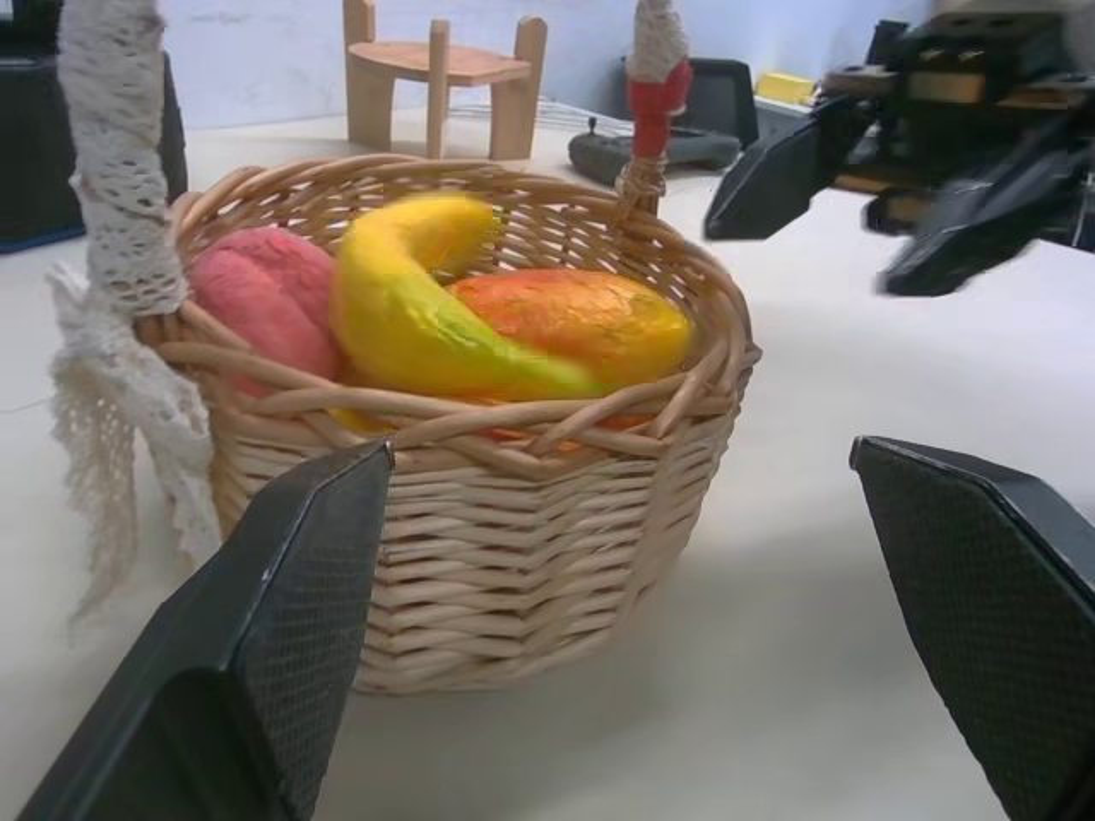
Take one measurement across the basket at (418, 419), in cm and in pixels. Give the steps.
Actual size: about 15.4 cm
Opposite edges: (137, 330), (698, 509)
Apparent size = sqrt((698 - 137)^2 + (509 - 330)^2) = 589 px
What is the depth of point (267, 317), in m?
0.198
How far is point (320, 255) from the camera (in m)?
0.219
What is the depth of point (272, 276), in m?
0.204
